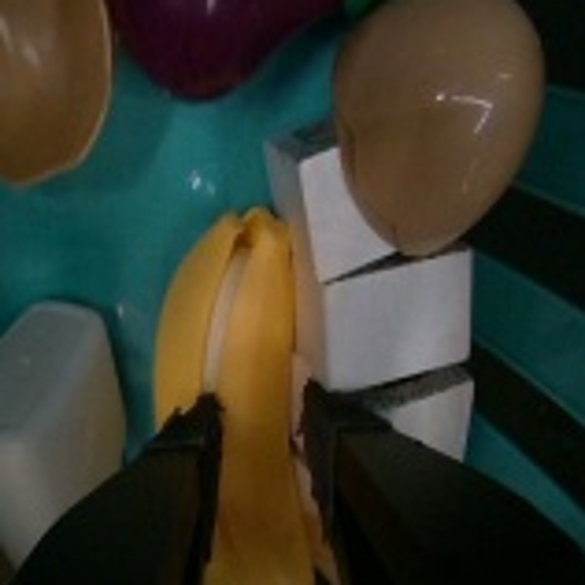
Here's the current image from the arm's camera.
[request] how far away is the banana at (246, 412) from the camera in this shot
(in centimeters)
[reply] ~14.4 cm.
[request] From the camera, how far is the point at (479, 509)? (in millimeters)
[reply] ~86 mm.
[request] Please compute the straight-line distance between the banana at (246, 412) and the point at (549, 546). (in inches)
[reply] ~3.2 in.
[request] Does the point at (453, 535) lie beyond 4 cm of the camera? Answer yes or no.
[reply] Yes.
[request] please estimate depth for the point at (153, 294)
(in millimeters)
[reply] ~166 mm.
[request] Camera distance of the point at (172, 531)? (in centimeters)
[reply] ~8.3 cm.
